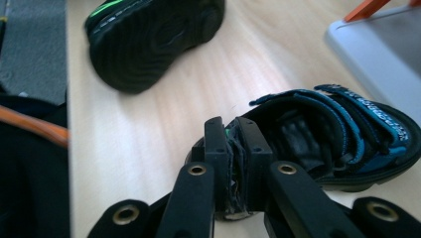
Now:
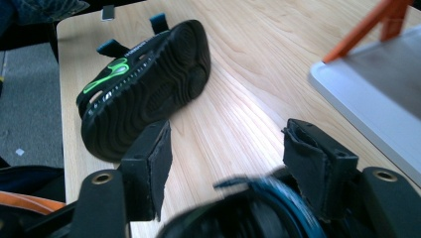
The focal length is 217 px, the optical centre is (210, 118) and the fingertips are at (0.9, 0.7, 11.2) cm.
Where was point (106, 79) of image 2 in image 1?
[116, 2]
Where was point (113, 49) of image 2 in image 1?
out of view
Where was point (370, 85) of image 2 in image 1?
[388, 49]
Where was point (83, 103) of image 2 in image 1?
[91, 25]
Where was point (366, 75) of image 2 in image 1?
[386, 39]
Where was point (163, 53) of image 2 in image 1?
out of view
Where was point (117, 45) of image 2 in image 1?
out of view
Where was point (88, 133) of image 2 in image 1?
[95, 51]
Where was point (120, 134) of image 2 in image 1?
[127, 60]
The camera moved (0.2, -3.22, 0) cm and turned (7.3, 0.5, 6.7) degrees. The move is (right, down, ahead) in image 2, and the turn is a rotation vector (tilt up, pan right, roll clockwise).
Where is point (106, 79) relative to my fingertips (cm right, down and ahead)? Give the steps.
Match in image 1: (116, 2)
Lens distortion: small
With the camera's turn undone = (116, 2) rotated by (-7.3, -0.5, -6.7) degrees = (108, 46)
Disparity in y = 46 - 79 = -33 px
Pixels from centre = 46 - 118 = -72 px
Depth = (focal length × move down - pixels from centre × move ahead) / disparity = (217 × (-3.22) - (-72) × 0) / (-33) = (-698.74 - 0) / (-33) = -698.74 / (-33) = 21.2 cm
Right of the camera = (x - centre x) × depth / focal length = (106 - 210) × 21.2 / 217 = -10.2 cm
Down from the camera = (y - centre y) × depth / focal length = (79 - 118) × 21.2 / 217 = -3.8 cm
From the fingertips = (right, down, depth) - fingertips = (-10.2, -3.8, 21.2) - (0.9, 0.7, 11.2) = (-11.1, -4.5, 10.0) cm
Between the fingers? no
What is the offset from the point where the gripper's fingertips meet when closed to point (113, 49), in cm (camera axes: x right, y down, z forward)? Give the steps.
Match in image 1: out of view, so can't triangulate
Estimated depth ≈ 20.7 cm
Right of the camera = (x - centre x) × depth / focal length = (113 - 210) × 20.7 / 217 = -9.3 cm
Down from the camera = (y - centre y) × depth / focal length = (49 - 118) × 20.7 / 217 = -6.6 cm
From the fingertips = (right, down, depth) - fingertips = (-9.3, -6.6, 20.7) - (0.9, 0.7, 11.2) = (-10.2, -7.3, 9.5) cm
Between the fingers? no
